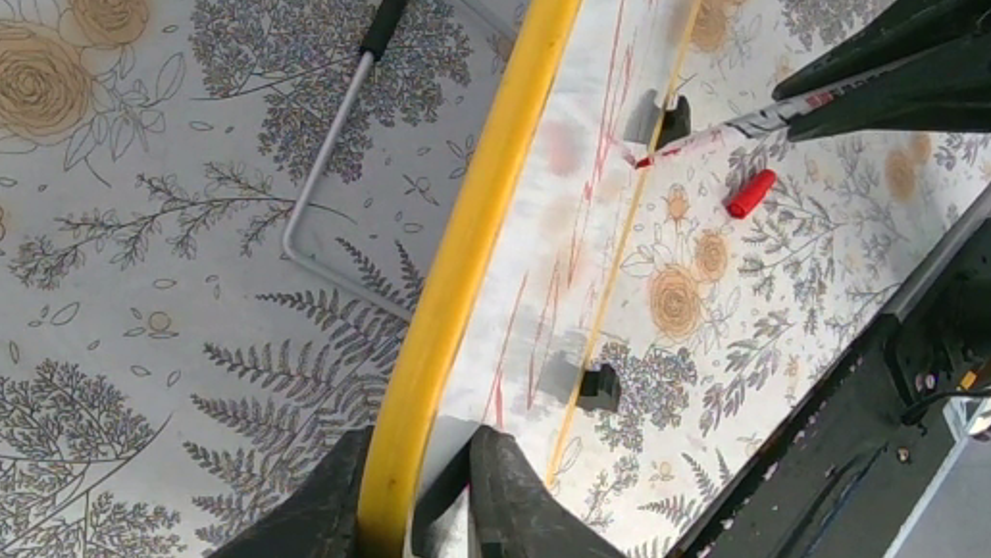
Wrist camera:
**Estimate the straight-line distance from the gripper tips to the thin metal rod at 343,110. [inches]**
around 9.1 inches

